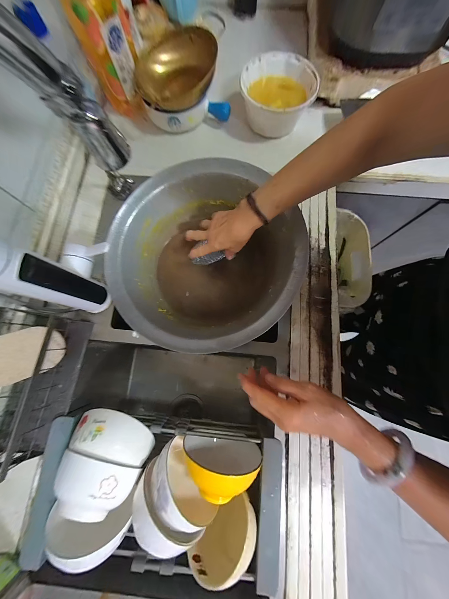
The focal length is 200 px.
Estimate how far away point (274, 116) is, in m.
0.42
